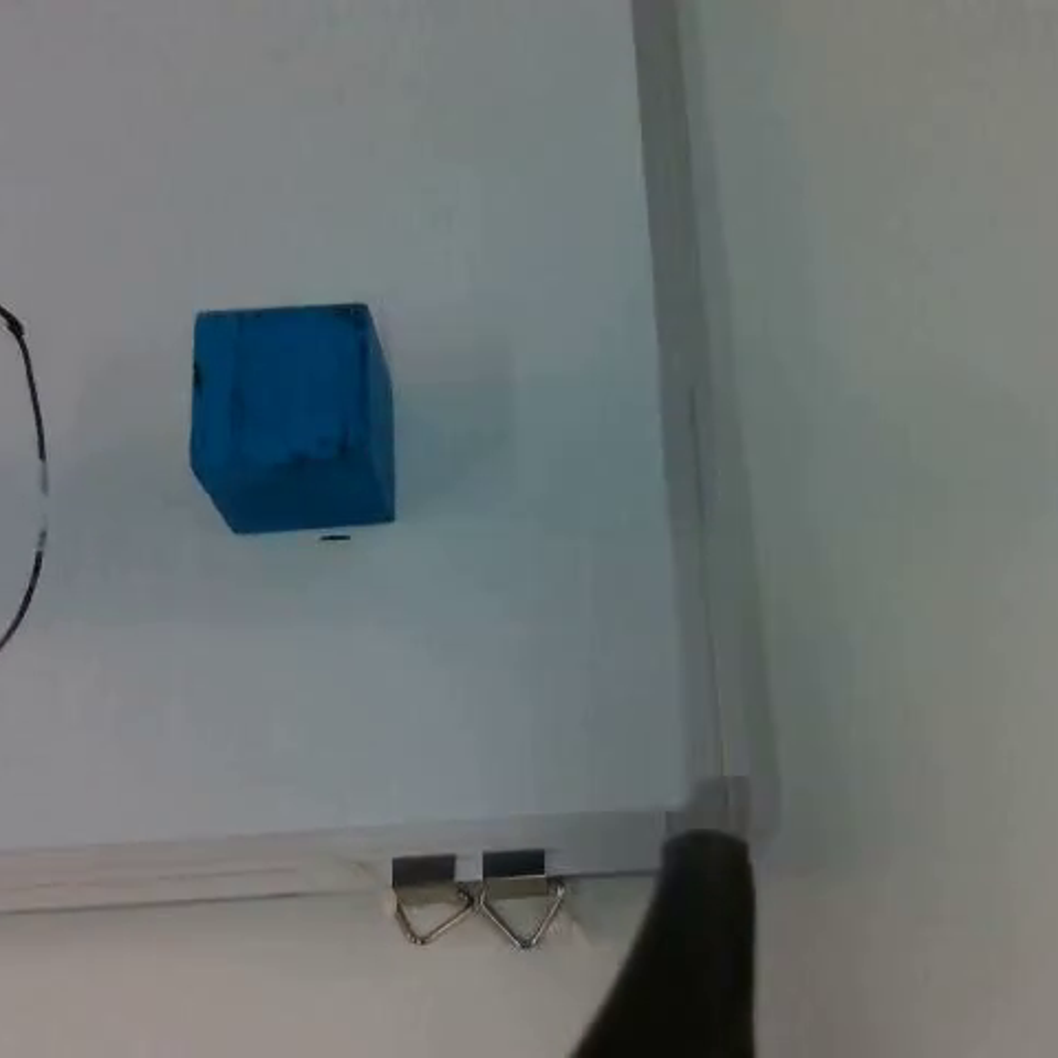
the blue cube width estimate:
5.9 cm
